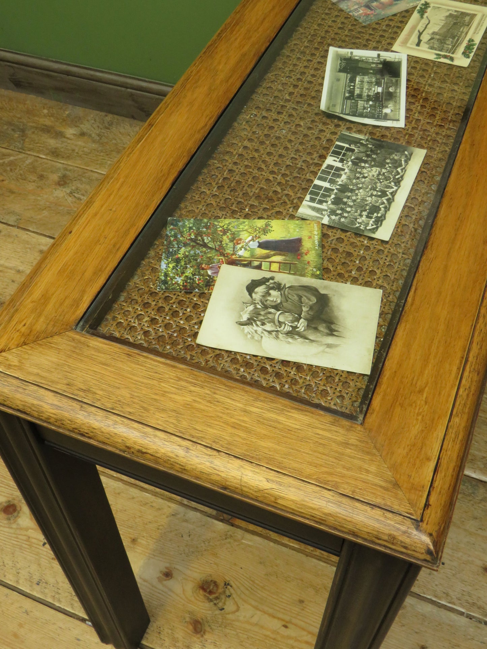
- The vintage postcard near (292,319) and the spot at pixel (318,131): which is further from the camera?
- Looks like the spot at pixel (318,131).
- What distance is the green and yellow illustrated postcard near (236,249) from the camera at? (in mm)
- It's about 775 millimeters away.
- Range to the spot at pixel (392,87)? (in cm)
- 93.6 centimeters, roughly.
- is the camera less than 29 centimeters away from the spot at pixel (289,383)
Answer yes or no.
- no
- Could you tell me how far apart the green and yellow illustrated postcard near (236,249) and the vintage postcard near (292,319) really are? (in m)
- ~0.094 meters
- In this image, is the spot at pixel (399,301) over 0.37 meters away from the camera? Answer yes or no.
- yes
